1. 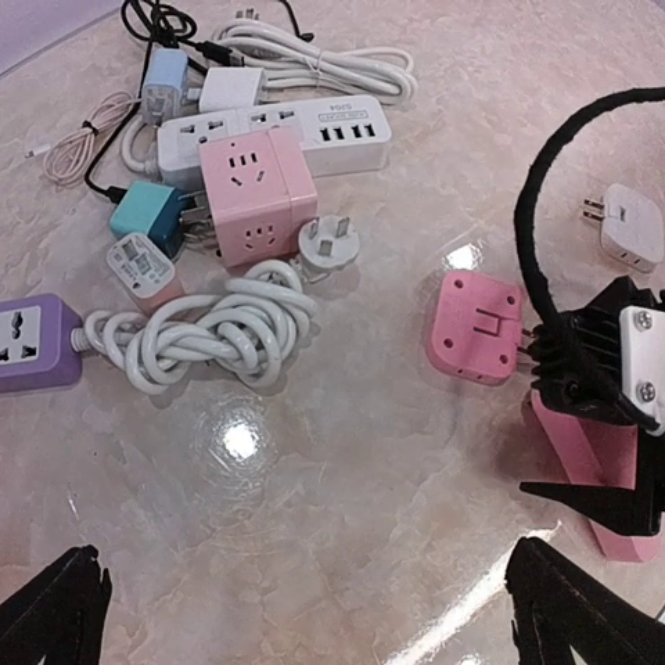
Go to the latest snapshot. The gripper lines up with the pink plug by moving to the right.
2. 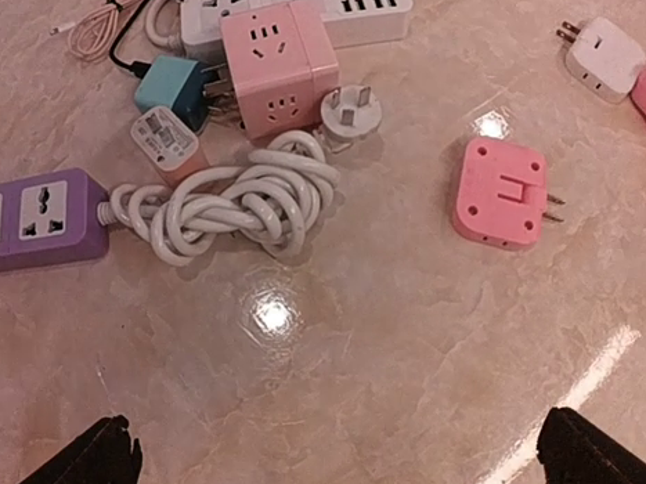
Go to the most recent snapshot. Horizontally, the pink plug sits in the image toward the right.
